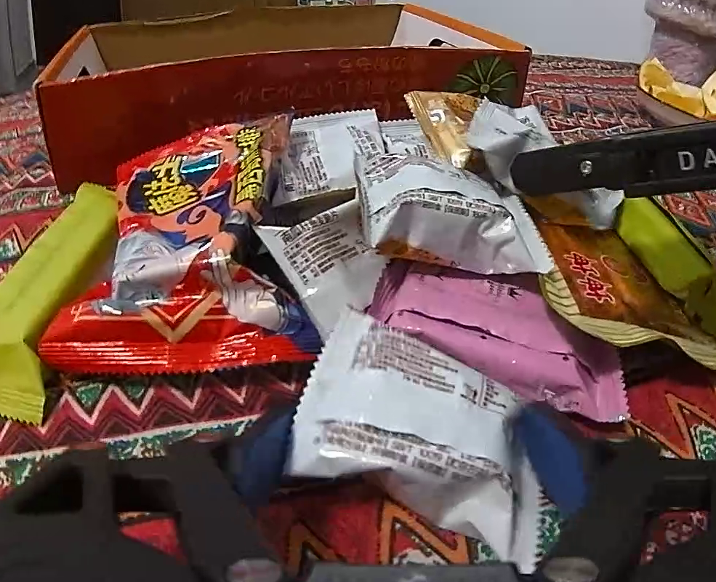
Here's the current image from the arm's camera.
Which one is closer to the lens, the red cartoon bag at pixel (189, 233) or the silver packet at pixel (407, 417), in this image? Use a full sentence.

In this photo, of the red cartoon bag at pixel (189, 233) and the silver packet at pixel (407, 417), the one closer to the camera is the silver packet.

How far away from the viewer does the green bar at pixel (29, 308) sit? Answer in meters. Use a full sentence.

Measured from the camera, the green bar at pixel (29, 308) is 0.180 meters away.

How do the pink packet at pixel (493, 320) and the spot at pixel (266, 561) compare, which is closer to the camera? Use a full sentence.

Weighing the pink packet at pixel (493, 320) against the spot at pixel (266, 561) for camera distance, the nearer is the spot at pixel (266, 561).

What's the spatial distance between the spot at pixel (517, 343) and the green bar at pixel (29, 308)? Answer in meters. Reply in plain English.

Straight-line distance, the spot at pixel (517, 343) to the green bar at pixel (29, 308): 0.179 meters.

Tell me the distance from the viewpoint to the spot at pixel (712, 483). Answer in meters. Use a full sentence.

The distance from the camera to the spot at pixel (712, 483) is 0.073 meters.

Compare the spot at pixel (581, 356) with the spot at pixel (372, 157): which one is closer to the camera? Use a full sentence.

The spot at pixel (581, 356) and the spot at pixel (372, 157) differ in depth, and the closer of them is the spot at pixel (581, 356).

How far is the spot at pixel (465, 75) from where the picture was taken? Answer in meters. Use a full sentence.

The camera is separated from the spot at pixel (465, 75) by 0.343 meters.

